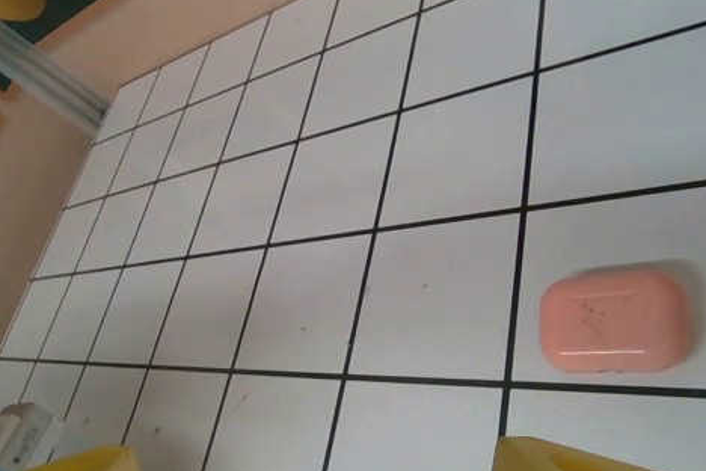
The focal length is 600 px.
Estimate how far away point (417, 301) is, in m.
0.349
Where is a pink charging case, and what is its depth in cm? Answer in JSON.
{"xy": [614, 320], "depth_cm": 25.2}
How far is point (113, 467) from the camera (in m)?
0.082
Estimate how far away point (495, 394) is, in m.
0.293
